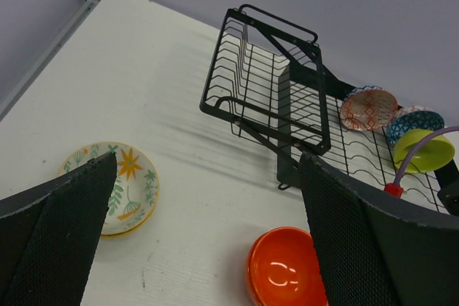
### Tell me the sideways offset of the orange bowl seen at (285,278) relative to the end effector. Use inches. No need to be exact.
4 in right

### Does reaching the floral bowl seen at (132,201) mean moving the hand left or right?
left

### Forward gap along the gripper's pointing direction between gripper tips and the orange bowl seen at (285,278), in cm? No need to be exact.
3 cm

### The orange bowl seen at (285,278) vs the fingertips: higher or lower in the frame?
lower

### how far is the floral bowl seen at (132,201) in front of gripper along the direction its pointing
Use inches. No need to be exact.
4 in

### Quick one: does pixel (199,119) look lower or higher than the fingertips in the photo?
higher

